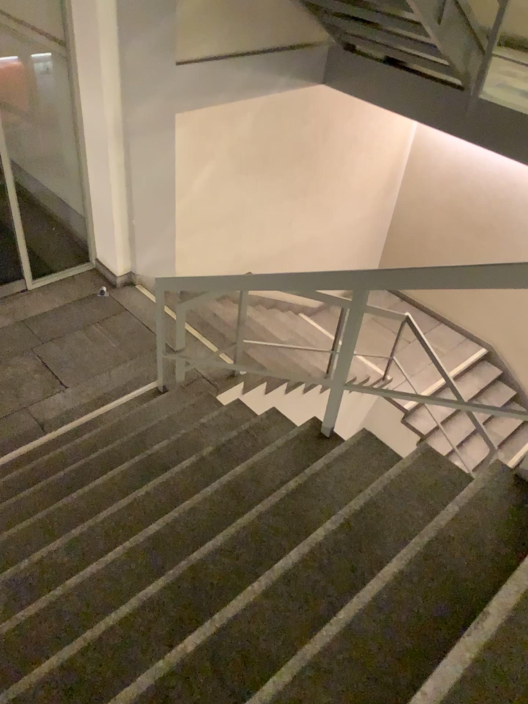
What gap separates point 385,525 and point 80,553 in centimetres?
126

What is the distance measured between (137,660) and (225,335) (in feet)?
9.02

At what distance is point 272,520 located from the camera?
2311 millimetres

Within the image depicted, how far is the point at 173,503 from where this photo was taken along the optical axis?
2613 mm

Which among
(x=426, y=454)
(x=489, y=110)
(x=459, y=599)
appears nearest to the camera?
(x=459, y=599)

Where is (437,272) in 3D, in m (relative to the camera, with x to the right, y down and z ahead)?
(0.63, -0.26, 2.09)

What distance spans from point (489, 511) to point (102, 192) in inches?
153

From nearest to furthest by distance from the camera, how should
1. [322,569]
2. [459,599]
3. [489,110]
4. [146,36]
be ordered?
[459,599] → [322,569] → [146,36] → [489,110]

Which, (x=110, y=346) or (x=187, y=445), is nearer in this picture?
(x=187, y=445)

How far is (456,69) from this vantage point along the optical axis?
4328 millimetres

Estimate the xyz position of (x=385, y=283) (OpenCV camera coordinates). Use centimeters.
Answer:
(47, -24, 223)

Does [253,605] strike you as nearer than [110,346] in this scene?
Yes

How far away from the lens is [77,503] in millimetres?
2797

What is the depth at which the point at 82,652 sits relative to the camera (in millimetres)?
1852

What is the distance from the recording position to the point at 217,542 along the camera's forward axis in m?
2.26

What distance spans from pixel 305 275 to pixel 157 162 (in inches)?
105

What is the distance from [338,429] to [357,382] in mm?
236

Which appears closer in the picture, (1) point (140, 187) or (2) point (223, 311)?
(2) point (223, 311)

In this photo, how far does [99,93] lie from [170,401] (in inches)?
92.5

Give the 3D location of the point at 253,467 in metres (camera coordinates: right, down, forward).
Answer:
(-0.05, 0.58, 2.73)

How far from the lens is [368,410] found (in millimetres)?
2635

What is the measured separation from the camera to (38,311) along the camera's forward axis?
16.4ft

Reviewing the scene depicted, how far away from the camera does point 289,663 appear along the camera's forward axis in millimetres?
1576
